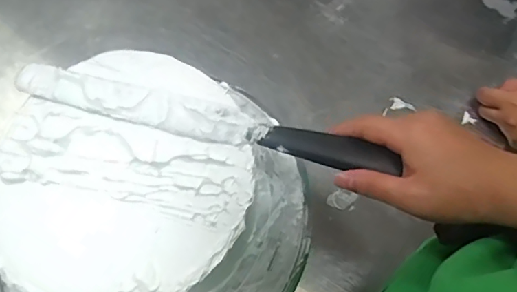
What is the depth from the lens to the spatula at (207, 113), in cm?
36.7
